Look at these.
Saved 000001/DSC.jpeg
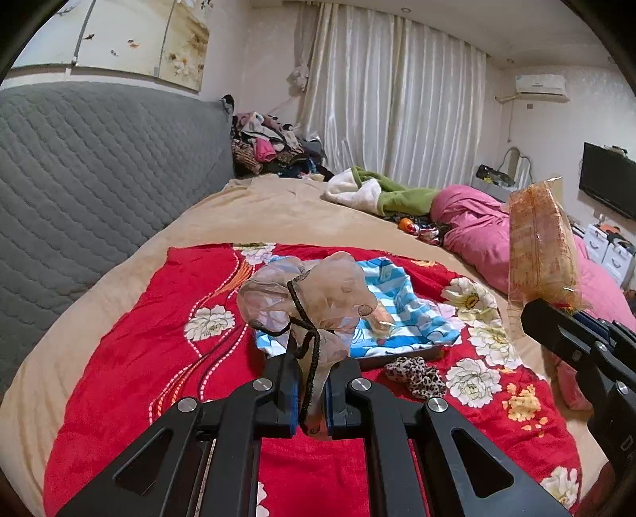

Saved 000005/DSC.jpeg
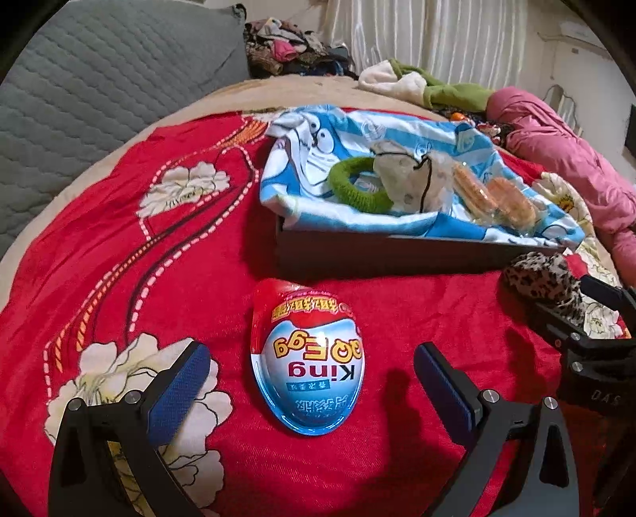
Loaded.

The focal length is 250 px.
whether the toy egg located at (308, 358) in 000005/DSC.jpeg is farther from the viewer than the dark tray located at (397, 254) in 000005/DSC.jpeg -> No.
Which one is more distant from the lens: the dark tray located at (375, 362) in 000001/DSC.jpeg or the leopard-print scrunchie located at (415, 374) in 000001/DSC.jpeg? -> The dark tray.
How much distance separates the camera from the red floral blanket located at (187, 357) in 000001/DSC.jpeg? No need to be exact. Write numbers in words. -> Thirty-two centimetres.
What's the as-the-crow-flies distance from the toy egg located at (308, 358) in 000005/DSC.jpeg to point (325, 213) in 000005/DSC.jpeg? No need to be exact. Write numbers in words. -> Eight centimetres.
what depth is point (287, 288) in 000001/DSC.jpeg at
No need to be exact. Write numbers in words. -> Eleven centimetres.
